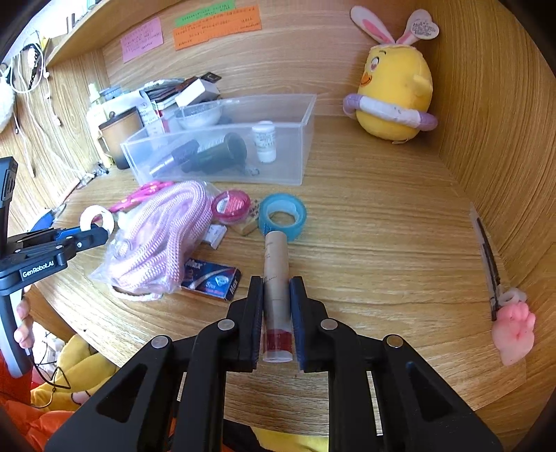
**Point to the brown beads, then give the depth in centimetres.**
I don't see any brown beads in this image.

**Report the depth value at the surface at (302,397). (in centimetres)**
Roughly 9.4 cm.

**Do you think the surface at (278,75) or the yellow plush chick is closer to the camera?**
The yellow plush chick.

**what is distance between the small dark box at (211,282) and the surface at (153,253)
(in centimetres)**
About 5.0 cm apart.

